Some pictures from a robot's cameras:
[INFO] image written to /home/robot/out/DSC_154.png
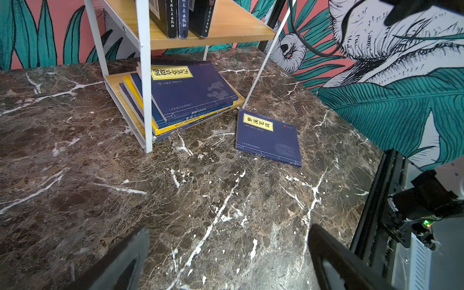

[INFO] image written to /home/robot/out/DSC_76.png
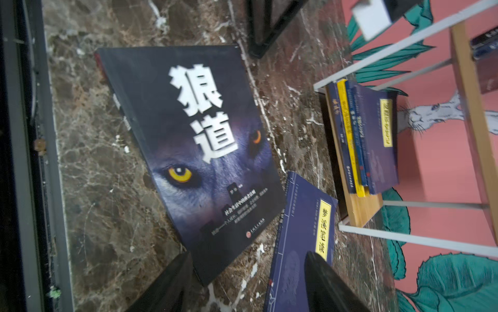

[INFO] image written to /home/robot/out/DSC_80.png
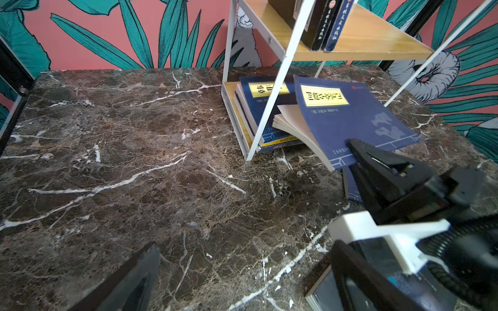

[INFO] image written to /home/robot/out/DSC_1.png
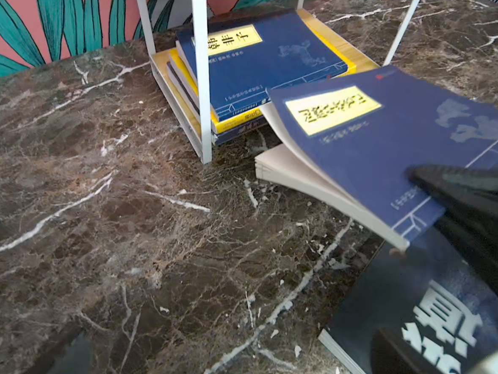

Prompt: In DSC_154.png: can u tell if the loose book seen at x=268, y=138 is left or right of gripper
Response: Right for the loose book seen at x=268, y=138.

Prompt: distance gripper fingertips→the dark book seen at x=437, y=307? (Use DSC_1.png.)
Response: Estimated at 25.0 centimeters.

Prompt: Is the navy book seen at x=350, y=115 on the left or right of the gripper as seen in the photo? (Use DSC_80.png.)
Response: Right, I think.

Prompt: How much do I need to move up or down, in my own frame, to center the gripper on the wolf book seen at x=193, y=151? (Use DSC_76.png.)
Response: You need 1.7 centimeters up.

